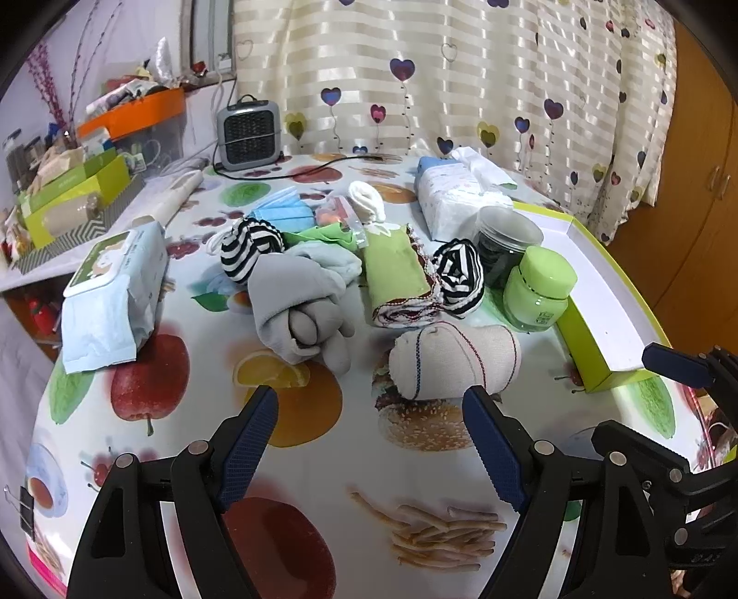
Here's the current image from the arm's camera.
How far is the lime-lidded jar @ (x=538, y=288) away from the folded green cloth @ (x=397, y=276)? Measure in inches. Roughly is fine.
4 inches.
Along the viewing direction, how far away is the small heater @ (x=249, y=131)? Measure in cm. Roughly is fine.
40 centimeters.
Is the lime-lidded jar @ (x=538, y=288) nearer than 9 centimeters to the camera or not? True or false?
False.
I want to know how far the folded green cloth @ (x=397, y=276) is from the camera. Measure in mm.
208 millimeters.
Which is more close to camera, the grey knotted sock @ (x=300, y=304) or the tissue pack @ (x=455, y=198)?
The grey knotted sock.
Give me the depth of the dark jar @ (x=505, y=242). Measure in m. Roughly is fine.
0.22 meters.
